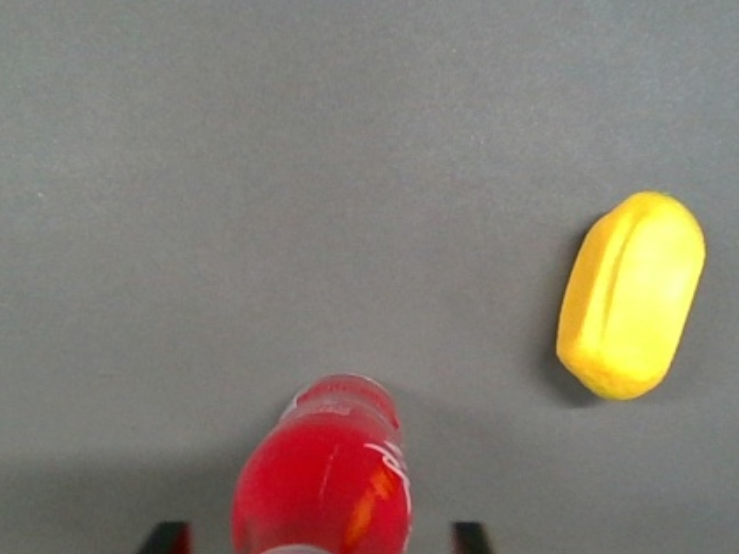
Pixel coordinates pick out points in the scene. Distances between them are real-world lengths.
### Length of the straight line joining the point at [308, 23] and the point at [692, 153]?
18.4 centimetres.

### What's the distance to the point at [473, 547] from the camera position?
12.7 centimetres.

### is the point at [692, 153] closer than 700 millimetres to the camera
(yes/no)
Yes.

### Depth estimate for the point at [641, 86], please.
31.4 centimetres.

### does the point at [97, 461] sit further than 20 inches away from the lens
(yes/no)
No.

